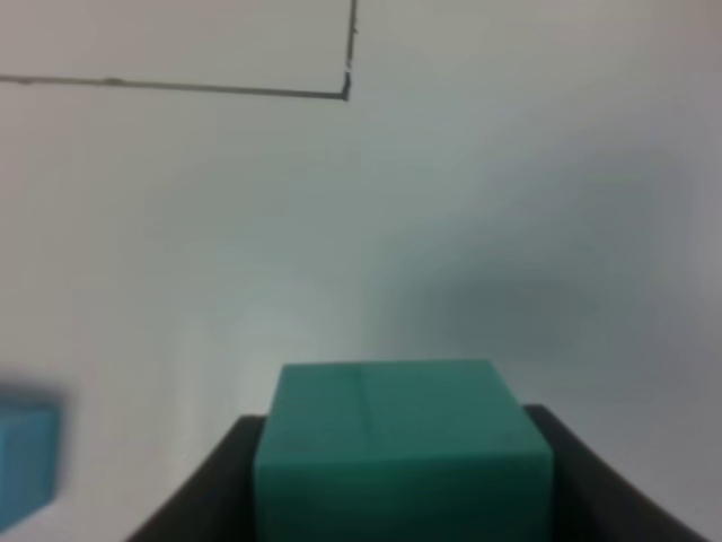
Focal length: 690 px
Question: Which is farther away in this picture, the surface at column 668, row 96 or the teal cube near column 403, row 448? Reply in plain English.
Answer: Of the surface at column 668, row 96 and the teal cube near column 403, row 448, the more remote from the camera is the surface at column 668, row 96.

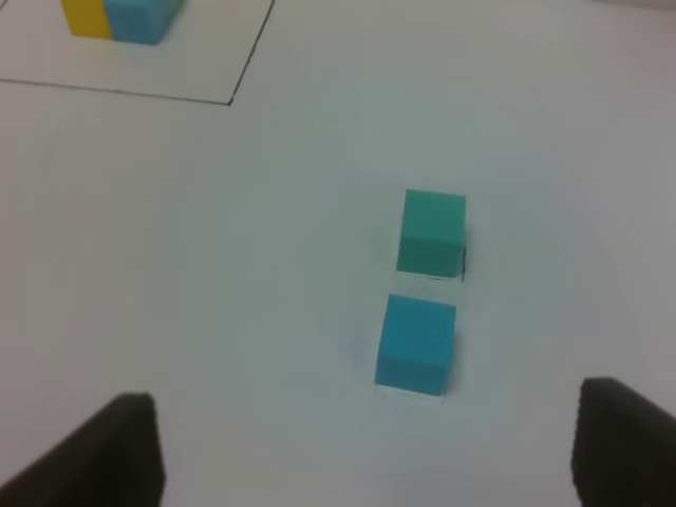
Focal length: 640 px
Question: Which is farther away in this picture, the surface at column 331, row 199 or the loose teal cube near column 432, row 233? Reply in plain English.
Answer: Of the surface at column 331, row 199 and the loose teal cube near column 432, row 233, the more remote from the camera is the surface at column 331, row 199.

